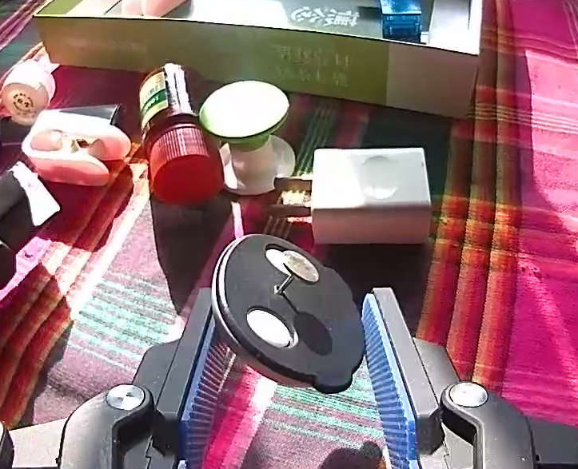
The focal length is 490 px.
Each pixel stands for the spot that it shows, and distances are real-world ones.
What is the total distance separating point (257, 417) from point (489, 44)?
0.22 meters

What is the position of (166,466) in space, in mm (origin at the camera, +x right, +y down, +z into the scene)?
(-19, 37, 70)

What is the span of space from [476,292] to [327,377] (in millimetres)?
77

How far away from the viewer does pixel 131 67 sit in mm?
242

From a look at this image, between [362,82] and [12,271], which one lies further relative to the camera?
[362,82]

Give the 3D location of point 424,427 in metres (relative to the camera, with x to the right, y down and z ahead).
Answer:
(0.022, 0.032, 0.074)

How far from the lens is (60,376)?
149 millimetres

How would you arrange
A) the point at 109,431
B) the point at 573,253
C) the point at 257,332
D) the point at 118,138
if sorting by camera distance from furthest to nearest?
the point at 118,138 → the point at 573,253 → the point at 257,332 → the point at 109,431

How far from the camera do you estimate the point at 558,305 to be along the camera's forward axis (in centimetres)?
14.7

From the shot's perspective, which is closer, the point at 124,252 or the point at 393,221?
the point at 393,221

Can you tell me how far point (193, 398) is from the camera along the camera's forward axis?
0.269 ft

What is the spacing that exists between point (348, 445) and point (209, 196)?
10.3 centimetres

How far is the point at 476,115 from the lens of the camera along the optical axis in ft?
0.67

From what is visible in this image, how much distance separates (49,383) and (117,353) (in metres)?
0.03

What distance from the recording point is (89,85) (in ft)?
0.81

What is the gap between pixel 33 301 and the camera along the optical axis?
16.7 centimetres

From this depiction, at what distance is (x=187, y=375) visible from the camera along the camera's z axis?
8.6 cm

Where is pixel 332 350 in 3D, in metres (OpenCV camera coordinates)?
(0.010, 0.026, 0.107)

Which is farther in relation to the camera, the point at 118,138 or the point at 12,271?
the point at 118,138

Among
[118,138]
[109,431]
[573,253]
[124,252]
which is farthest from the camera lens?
[118,138]

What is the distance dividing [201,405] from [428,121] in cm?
16.3

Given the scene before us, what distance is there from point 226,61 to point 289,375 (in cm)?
16.8

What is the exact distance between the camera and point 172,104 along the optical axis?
0.585 feet
